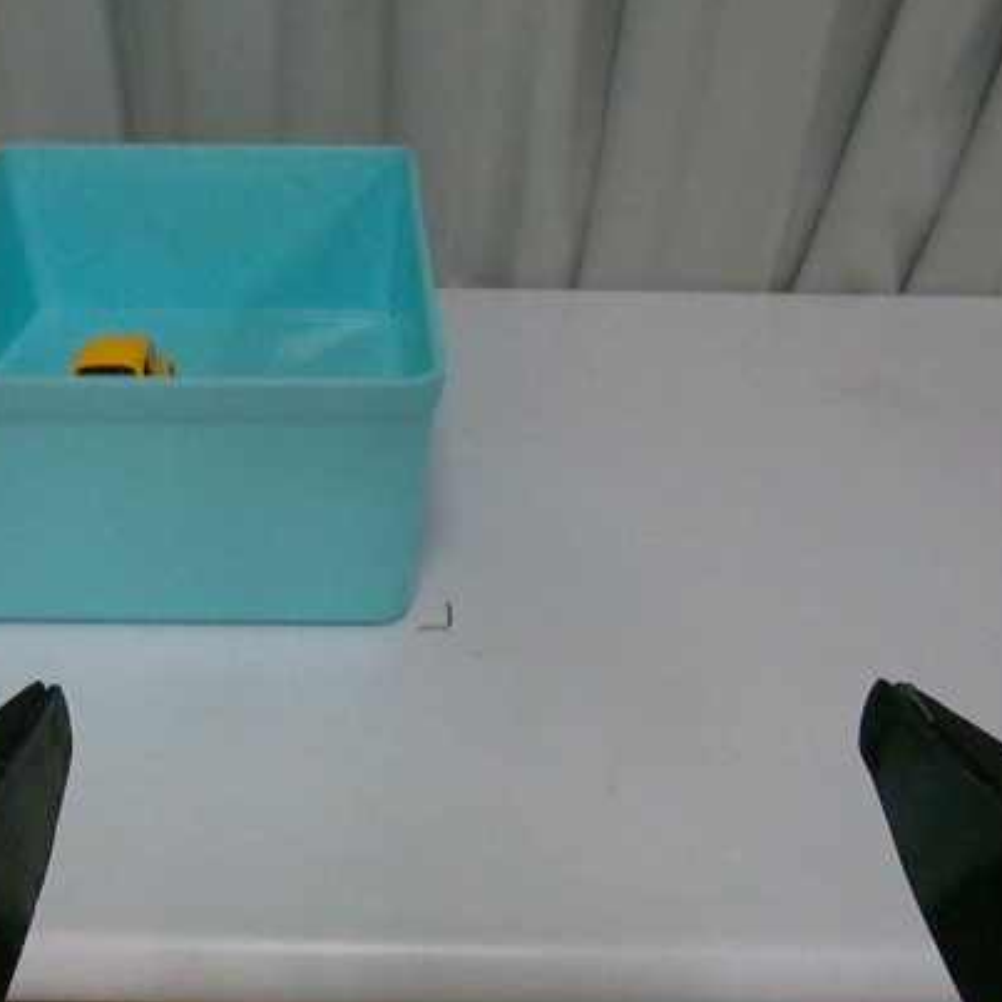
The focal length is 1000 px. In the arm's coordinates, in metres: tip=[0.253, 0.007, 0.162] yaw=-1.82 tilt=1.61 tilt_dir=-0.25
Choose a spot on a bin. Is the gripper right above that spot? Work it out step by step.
Bin: at (115, 503)
Where the gripper would land: below the picture
Offset right in the picture: about -0.090 m
Offset up in the picture: about 0.217 m
Picture right, in the arm's axes = (cos(yaw), sin(yaw)) = (cos(-1.82), sin(-1.82)) = (-0.247, -0.969)
Picture up, in the arm's axes = (-sin(yaw), cos(yaw)) = (0.969, -0.247)
Move = offset right * picture right + offset up * picture up = -0.090 * (-0.247, -0.969) + 0.217 * (0.969, -0.247) = (0.233, 0.034) m
New position = tip + move = (0.253, 0.007) + (0.233, 0.034) = (0.486, 0.041) m
Distance to move = sqrt(0.233^2 + 0.034^2) = 0.235 m
Lined up (within 0.02 m)? 0.235 >= 0.02, so no
